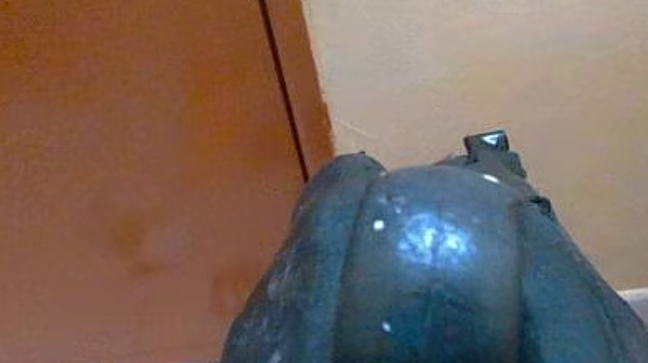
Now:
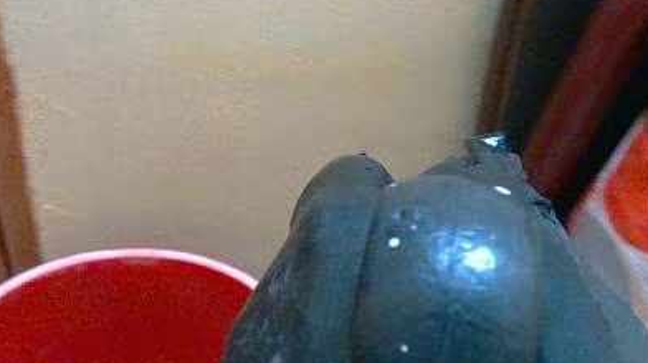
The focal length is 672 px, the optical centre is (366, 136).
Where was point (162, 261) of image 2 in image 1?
hidden
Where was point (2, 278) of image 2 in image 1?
hidden
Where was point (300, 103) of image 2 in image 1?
[565, 102]
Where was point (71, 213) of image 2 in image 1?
hidden
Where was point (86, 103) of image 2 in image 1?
[383, 126]
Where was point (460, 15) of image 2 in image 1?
out of view
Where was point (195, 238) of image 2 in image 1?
hidden
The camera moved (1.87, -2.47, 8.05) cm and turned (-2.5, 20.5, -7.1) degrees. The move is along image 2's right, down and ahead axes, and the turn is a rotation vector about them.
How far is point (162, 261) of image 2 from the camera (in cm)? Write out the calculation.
In image 1: hidden, so can't triangulate
Depth ≈ 64.2 cm
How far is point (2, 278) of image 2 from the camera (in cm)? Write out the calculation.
In image 1: hidden, so can't triangulate
Depth ≈ 72.0 cm
